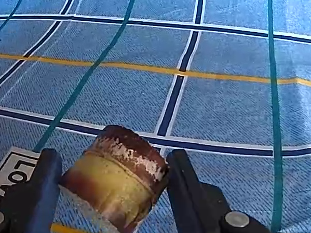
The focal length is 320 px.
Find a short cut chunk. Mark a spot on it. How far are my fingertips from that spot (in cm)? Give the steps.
Where the fingertips would meet: pixel (113, 163), depth ≈ 12.9 cm
Short cut chunk: pixel (116, 183), depth ≈ 10.0 cm
Forward = object depth − fingertip depth = 10.0 − 12.9 = -2.9 cm
Right of the fingertips ≈ 0.0 cm
Down from the fingertips ≈ -0.2 cm
Straight-line distance = √(forward² + right² + down²) = √((-2.9)² + 0.0² + (-0.2)²) = 2.9 cm
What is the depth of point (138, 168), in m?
0.103
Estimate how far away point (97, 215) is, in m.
0.099
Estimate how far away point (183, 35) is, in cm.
31.4
